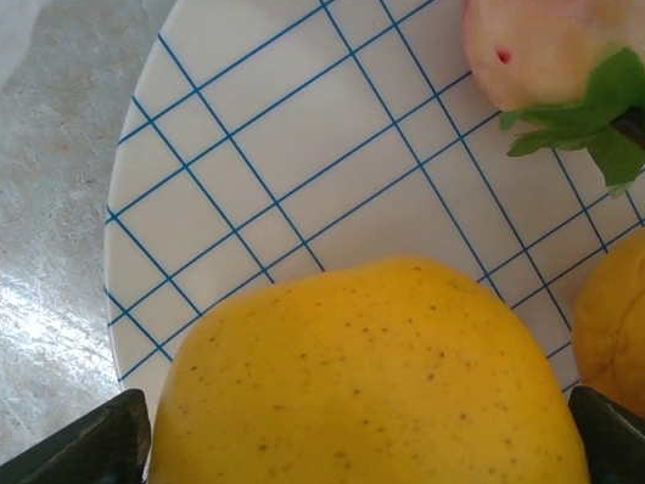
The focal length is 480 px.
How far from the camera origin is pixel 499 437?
0.215ft

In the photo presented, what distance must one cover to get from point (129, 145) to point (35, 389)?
7.2 centimetres

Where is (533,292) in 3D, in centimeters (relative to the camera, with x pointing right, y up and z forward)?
(5.9, -1.4, 12.9)

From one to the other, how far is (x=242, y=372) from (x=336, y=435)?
1.8cm

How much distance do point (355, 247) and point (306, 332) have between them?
0.051 meters

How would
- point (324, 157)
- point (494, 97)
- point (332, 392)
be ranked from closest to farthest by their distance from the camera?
1. point (332, 392)
2. point (494, 97)
3. point (324, 157)

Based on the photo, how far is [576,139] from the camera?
3.70 inches

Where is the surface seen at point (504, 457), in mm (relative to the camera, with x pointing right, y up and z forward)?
(25, -30, 64)

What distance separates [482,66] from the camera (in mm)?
92

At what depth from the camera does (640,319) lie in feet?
0.288

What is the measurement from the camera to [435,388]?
0.068 meters

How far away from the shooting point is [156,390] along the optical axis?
122 mm

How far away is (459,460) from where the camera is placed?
63mm

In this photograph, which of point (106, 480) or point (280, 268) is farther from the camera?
point (280, 268)

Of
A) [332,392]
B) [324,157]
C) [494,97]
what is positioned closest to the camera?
[332,392]

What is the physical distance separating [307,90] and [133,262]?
5.8 centimetres

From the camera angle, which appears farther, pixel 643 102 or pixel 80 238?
pixel 80 238

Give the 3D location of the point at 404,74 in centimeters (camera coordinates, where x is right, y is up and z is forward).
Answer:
(2.0, 4.1, 11.5)

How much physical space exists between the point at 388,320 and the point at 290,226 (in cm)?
5.2

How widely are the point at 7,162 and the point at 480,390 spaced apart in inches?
4.63

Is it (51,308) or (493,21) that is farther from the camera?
(51,308)

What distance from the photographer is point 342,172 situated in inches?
4.68

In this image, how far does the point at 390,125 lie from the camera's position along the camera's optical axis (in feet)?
0.386
